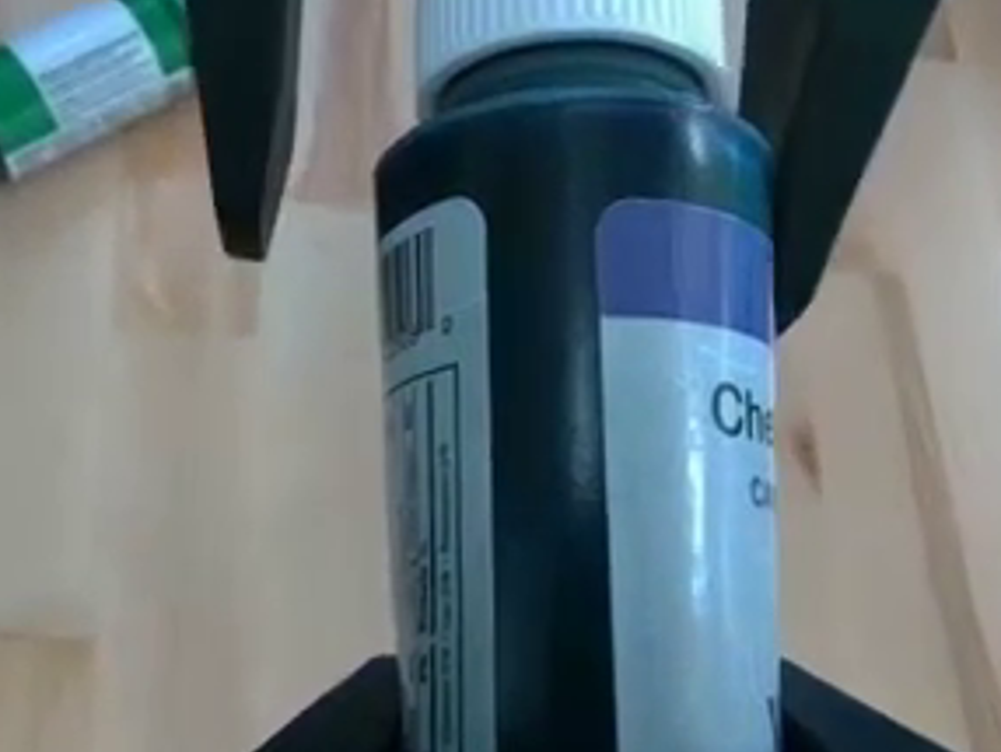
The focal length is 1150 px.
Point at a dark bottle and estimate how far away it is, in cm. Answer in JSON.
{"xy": [575, 183], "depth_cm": 8.1}
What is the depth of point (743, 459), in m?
0.083
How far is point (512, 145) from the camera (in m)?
0.082
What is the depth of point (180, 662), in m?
0.309
